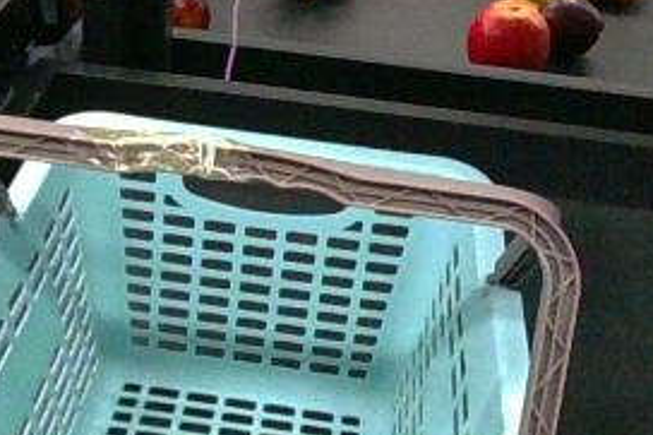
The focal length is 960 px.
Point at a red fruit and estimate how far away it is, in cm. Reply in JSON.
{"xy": [507, 37], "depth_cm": 114.0}
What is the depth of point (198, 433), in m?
0.671
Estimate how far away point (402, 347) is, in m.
0.677
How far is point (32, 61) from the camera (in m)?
0.971
